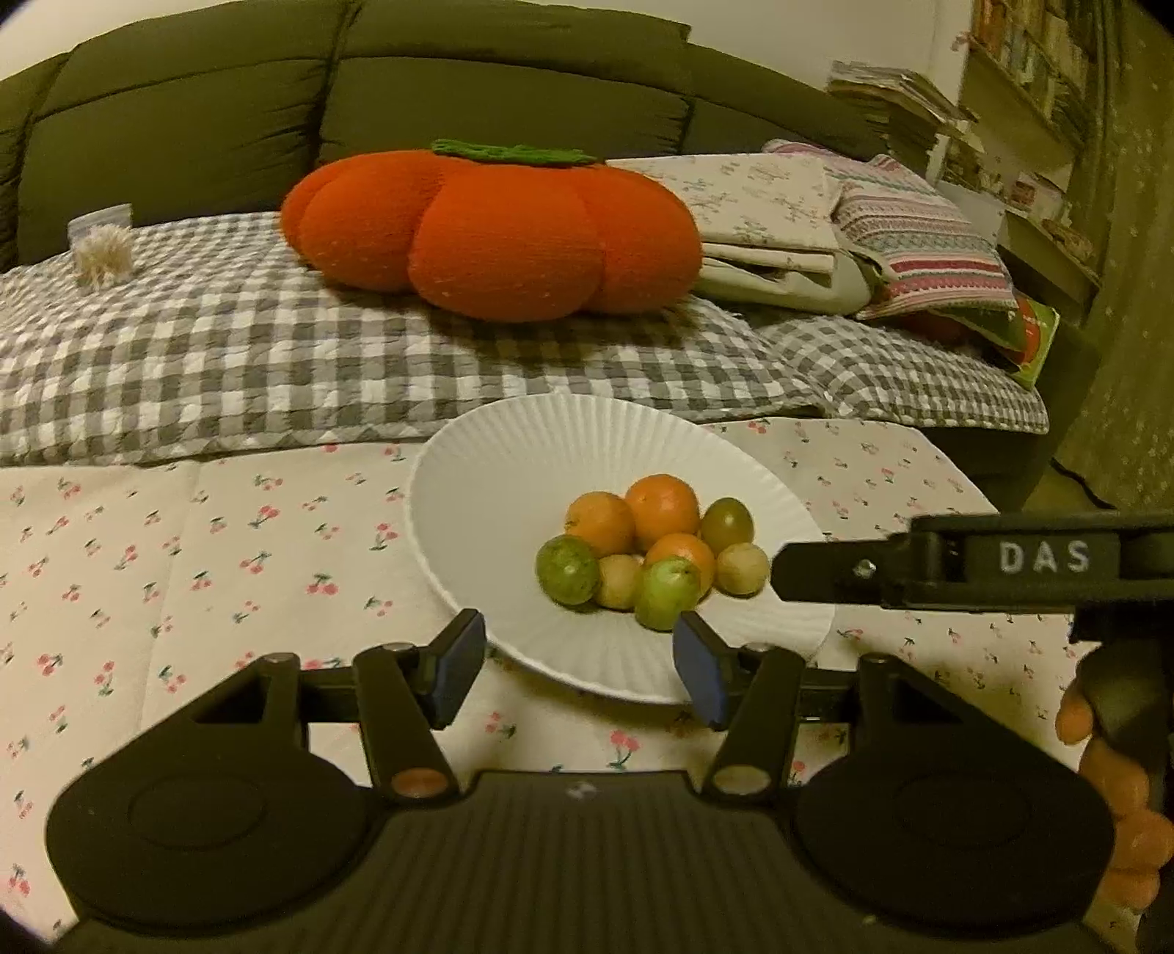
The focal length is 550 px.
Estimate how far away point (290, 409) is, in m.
0.304
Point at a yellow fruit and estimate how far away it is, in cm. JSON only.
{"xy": [601, 521], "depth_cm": 26.3}
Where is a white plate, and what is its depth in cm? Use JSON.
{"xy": [495, 481], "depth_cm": 28.2}
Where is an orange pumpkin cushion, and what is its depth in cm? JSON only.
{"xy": [486, 240], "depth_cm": 31.4}
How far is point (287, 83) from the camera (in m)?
0.560
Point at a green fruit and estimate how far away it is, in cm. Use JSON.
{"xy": [564, 564], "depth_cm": 23.0}
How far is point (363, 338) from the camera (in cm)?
33.5
